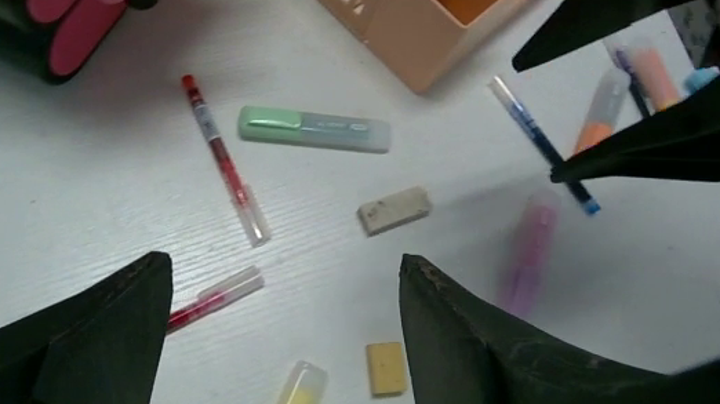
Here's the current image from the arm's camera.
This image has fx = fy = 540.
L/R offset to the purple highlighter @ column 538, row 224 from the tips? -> I'd say 18.7 centimetres right.
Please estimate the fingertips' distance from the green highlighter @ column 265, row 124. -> Roughly 26.7 centimetres.
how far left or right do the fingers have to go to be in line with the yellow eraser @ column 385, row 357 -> Close to 6.0 centimetres right.
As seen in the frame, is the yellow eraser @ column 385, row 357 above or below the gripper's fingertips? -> The yellow eraser @ column 385, row 357 appears below the gripper's fingertips in the frame.
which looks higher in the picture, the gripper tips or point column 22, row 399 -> The gripper tips are higher in the picture.
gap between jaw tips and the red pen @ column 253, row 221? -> About 24.0 centimetres from the red pen @ column 253, row 221.
